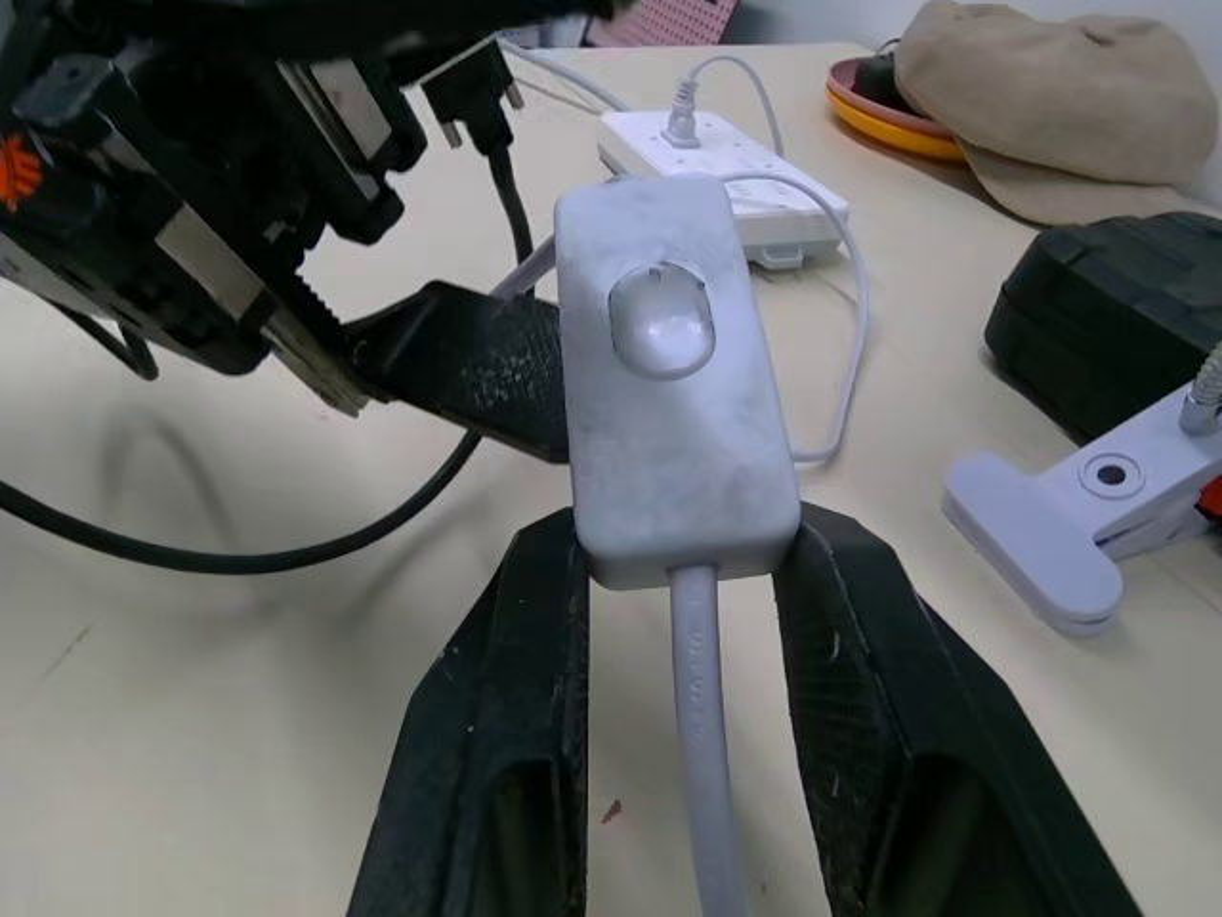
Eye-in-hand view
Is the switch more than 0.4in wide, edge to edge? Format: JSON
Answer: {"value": true}
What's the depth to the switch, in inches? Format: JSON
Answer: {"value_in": 3.6}
